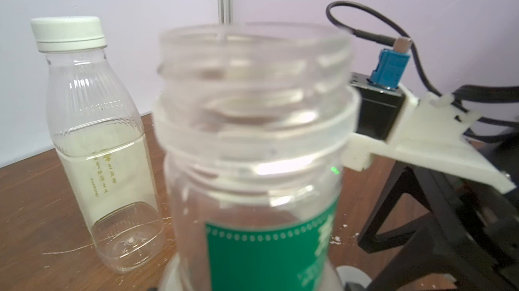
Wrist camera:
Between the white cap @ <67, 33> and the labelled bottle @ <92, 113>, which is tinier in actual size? The white cap
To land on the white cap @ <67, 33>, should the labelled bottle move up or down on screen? Up
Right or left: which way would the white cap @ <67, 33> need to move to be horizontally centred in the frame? Right
